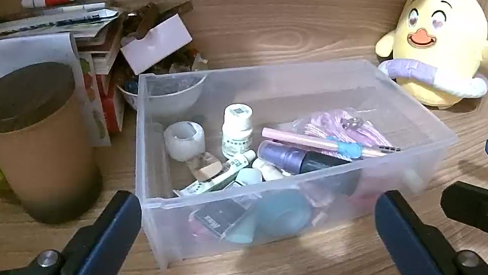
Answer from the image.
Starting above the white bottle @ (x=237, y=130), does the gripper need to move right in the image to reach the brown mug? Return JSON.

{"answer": "no"}

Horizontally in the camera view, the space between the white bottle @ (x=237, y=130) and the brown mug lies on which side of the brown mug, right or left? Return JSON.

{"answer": "right"}

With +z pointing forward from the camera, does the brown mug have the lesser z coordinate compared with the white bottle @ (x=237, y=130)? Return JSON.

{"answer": "yes"}

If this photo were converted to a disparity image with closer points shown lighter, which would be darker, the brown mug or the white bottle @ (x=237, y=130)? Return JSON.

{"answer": "the white bottle"}

